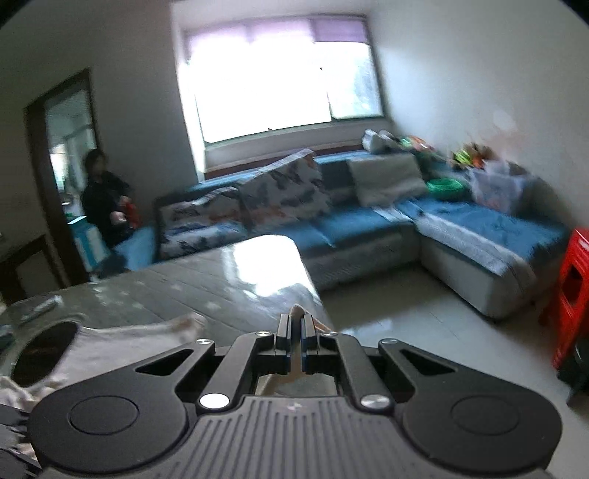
What's the camera's distance to point x=80, y=371, in feet?
1.0 feet
How far away from the viewer does the person located at x=107, y=206 sit, in feet?
5.0 feet
For this photo, is point x=83, y=376 or the blue corner sofa located at x=368, y=228 closer to the camera?
Point x=83, y=376
At what distance from the camera does point x=457, y=289 appear, in feet?
4.3 feet
Need depth of point x=346, y=112 from the camera. Measure in feet.
8.6 feet
